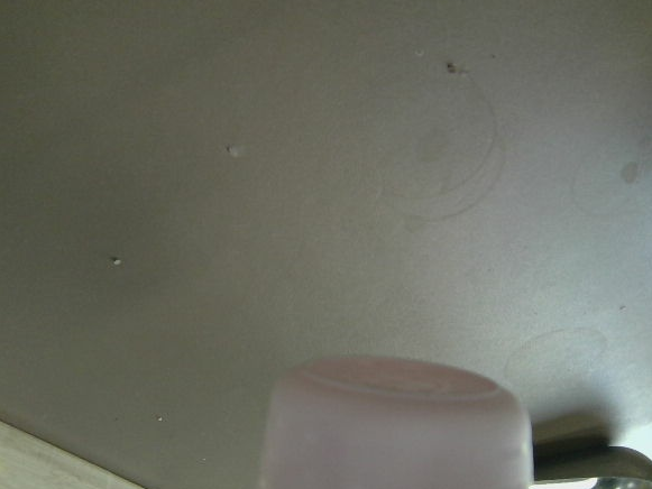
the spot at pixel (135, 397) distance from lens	0.326 m.
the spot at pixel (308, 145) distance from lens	0.220 m.
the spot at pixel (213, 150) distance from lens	0.217 m.
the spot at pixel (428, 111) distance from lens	0.216 m.
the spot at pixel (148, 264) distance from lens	0.254 m.
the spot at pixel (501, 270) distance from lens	0.286 m.
